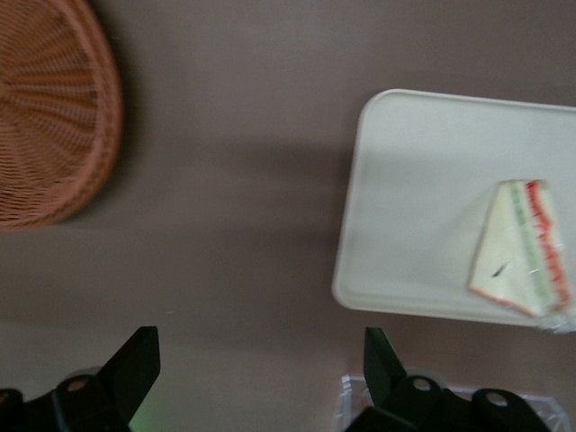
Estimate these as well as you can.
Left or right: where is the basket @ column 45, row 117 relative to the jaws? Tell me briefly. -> Should be left.
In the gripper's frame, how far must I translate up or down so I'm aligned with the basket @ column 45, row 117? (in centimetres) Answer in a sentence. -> Move the gripper 12.6 cm up.
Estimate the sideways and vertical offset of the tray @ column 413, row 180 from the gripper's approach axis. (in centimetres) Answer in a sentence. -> Shift 15.2 cm right and 5.8 cm up.
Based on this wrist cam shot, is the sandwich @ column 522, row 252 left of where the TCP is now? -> no
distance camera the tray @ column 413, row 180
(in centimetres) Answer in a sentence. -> It's roughly 39.3 cm from the lens.
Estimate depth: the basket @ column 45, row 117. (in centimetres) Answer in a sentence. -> It's about 37.2 cm away.
